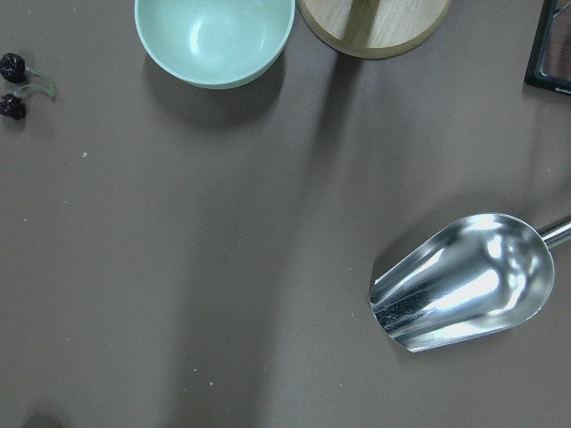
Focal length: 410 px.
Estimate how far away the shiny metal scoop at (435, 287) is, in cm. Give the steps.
Actual size ≈ 15.0 cm
Endpoints: (371, 306), (549, 255)
Apparent size = √((549 − 371)² + (306 − 255)²) = 185 px
Depth = focal length × actual size / apparent size = 410 × 15.0 / 185 = 33.2 cm
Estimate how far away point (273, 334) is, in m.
0.379
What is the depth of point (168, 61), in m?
0.356
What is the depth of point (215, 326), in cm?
38.1
